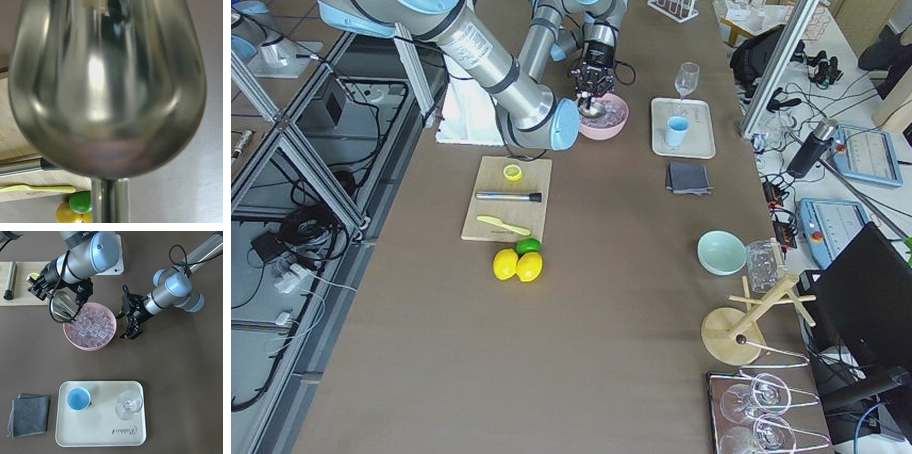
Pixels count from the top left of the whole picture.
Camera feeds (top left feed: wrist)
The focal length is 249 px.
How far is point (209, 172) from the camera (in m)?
0.52
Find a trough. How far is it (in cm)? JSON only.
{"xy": [106, 85], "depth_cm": 12.2}
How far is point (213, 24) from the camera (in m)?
0.28
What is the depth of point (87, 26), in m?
0.13
